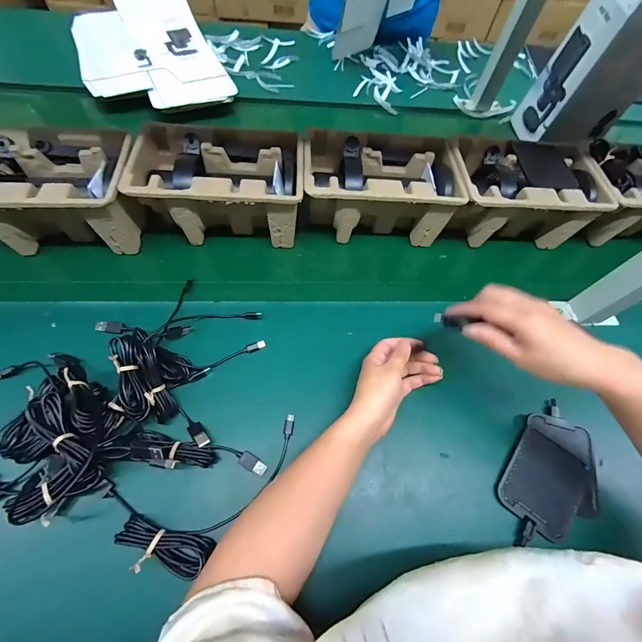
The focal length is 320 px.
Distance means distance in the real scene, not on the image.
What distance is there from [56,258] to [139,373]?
0.911 ft

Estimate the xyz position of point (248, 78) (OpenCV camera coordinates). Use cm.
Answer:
(-16.0, -53.8, 70.1)

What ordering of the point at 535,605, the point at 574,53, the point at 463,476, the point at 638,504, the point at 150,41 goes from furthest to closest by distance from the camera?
1. the point at 150,41
2. the point at 574,53
3. the point at 638,504
4. the point at 463,476
5. the point at 535,605

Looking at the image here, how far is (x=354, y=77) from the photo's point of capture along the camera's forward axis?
0.751 meters

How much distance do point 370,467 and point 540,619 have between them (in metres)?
0.182

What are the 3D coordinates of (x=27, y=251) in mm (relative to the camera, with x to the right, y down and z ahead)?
(-417, -99, 455)

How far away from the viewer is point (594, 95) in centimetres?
57.6

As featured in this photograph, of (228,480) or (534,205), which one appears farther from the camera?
(534,205)

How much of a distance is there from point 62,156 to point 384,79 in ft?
2.216

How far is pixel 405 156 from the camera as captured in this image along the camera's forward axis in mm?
508

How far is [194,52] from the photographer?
0.700 metres

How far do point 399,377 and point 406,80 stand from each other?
30.39 inches

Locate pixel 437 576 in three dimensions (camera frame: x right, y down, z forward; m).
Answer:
(0.080, 0.176, 0.220)

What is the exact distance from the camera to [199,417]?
1.221 ft

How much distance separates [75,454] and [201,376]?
134 mm

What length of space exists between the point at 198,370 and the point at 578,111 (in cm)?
81.3

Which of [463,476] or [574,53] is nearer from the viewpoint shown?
[463,476]

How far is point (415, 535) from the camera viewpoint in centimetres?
33.5

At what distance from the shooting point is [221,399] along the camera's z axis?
1.296 feet

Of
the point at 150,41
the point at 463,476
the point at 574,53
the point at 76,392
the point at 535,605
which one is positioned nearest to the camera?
the point at 535,605

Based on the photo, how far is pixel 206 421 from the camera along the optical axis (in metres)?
0.375

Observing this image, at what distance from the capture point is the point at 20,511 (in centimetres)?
30.3
